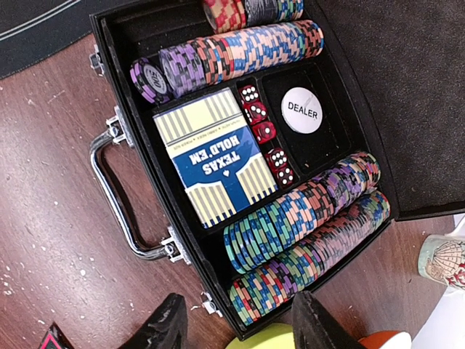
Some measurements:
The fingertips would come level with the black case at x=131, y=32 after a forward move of 144 millimeters.
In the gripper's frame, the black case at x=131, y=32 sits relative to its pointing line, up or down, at 127 millimeters up.
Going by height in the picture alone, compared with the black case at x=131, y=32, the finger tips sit lower.
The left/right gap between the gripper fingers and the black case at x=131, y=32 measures 90 millimeters to the left.
